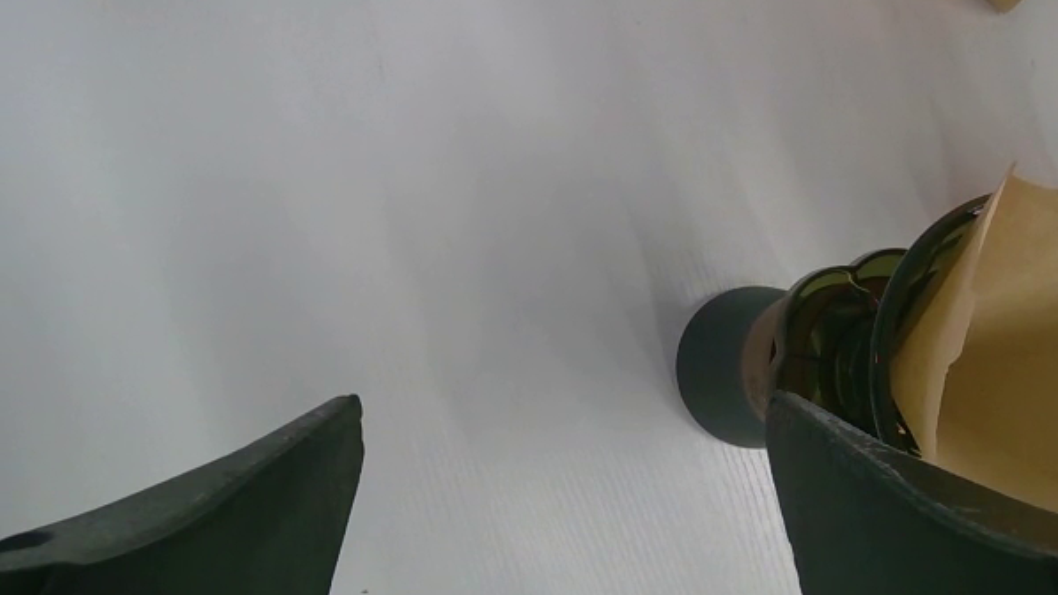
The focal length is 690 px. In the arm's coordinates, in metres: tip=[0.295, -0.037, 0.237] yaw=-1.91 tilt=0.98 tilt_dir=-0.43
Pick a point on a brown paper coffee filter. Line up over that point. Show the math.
Brown paper coffee filter: pixel (1012, 369)
Where the gripper would land: (513, 398)
Offset right in the image ≈ 0.146 m
Offset up in the image ≈ 0.009 m
Image right, in the arm's axes = (cos(yaw), sin(yaw)) = (cos(-1.91), sin(-1.91)) = (-0.333, -0.943)
Image up, in the arm's axes = (-sin(yaw), cos(yaw)) = (0.943, -0.333)
Move = offset right × image right + offset up × image up = 0.146 × (-0.333, -0.943) + 0.009 × (0.943, -0.333) = (-0.040, -0.141) m
New position = tip + move = (0.295, -0.037) + (-0.040, -0.141) = (0.255, -0.178) m
Length of the move = √((-0.040)² + (-0.141)²) = 0.147 m
Lined up before the move (within 0.02 m)? 0.147 ≥ 0.02, so no
